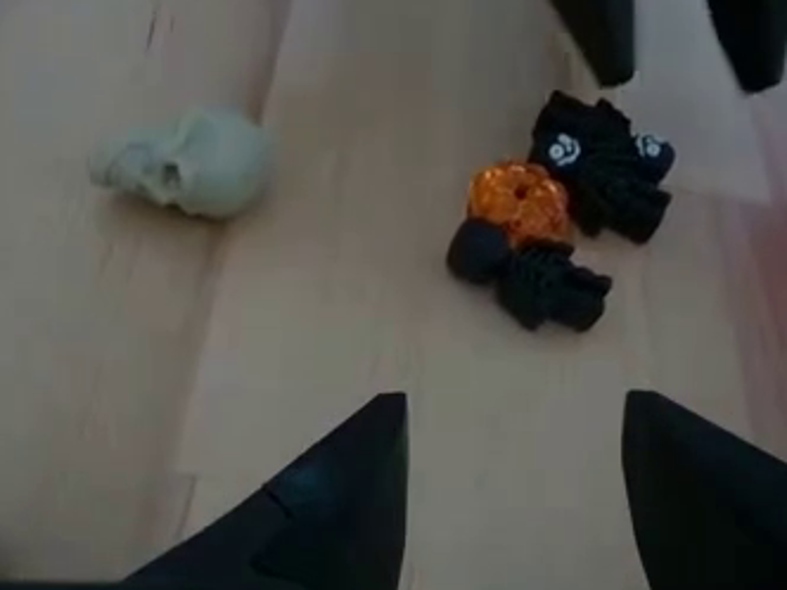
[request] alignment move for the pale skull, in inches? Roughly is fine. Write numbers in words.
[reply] left: two inches, up: one inch
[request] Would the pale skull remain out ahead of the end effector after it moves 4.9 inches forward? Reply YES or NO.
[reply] NO
